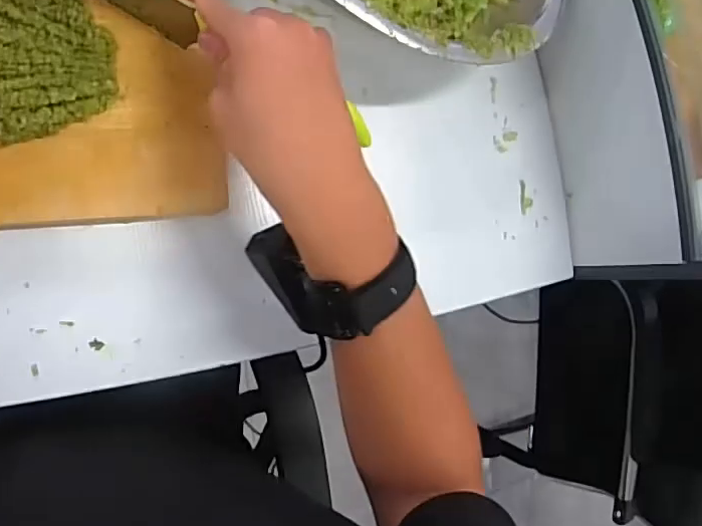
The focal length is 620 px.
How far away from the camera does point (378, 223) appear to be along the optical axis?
1.091ft

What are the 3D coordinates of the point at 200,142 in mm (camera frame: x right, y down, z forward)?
(-94, -77, 378)

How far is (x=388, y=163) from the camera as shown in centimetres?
47.9

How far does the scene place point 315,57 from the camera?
313 millimetres

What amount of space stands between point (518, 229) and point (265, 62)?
0.319m

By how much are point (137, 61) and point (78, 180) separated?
0.279 feet

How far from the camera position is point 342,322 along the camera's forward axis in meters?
0.333

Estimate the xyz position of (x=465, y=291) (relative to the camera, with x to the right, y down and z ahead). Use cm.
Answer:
(9.9, 2.4, 52.2)

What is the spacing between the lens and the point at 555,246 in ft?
1.866

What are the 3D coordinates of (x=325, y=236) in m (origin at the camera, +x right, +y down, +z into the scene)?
(-0.013, -0.014, 0.319)

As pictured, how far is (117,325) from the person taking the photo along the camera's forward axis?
36.5 cm

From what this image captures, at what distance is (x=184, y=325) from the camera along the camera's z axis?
1.270 ft

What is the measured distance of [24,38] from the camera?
31.5 cm

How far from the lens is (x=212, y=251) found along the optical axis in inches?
15.50
